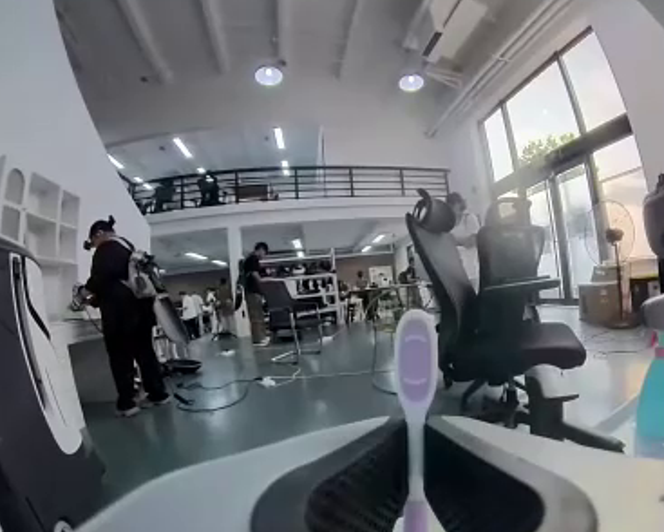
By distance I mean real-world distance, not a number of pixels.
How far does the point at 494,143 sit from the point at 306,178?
4.092 m

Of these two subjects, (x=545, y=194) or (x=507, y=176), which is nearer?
(x=545, y=194)

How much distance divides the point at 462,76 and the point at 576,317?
5167 mm

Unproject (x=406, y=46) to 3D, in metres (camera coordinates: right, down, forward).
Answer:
(1.104, -4.067, 4.189)

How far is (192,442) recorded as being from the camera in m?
1.442

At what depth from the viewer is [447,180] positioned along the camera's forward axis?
20.169ft

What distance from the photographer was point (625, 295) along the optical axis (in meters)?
1.926

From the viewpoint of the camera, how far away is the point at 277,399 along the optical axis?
6.587 feet

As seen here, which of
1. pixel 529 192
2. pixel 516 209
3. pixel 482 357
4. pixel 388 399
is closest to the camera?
pixel 482 357

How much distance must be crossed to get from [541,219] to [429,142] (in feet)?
11.301

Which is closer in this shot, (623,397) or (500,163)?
(623,397)

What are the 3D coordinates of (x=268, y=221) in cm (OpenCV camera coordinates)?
(-126.4, -87.5, 557.7)

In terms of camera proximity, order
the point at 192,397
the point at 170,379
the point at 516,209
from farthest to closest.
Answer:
the point at 170,379 → the point at 192,397 → the point at 516,209

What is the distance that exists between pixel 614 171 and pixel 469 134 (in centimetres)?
334.6

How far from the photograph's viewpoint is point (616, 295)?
197.4cm

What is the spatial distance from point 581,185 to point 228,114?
22.281 feet

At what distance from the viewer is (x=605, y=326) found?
205.3 cm

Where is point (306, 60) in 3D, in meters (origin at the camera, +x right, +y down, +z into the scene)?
(-0.758, -4.386, 5.332)

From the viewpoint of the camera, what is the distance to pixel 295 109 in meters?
5.790

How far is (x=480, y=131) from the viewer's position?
16.704 feet

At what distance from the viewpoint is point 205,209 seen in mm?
5430

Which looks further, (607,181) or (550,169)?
(550,169)

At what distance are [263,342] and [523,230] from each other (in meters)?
4.063
